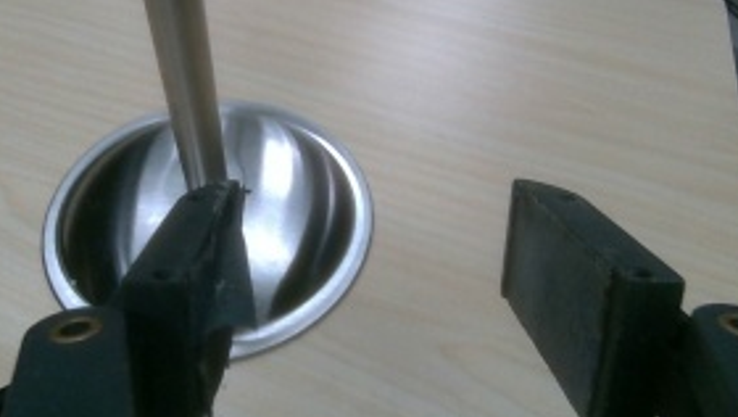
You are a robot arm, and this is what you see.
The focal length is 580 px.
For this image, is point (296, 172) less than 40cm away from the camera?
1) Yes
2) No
1
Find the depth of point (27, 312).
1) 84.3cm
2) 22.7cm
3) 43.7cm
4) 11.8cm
2
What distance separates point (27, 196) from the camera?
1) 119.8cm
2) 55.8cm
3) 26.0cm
3
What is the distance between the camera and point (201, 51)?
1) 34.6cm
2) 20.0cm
2
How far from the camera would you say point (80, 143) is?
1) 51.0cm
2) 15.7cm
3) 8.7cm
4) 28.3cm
4
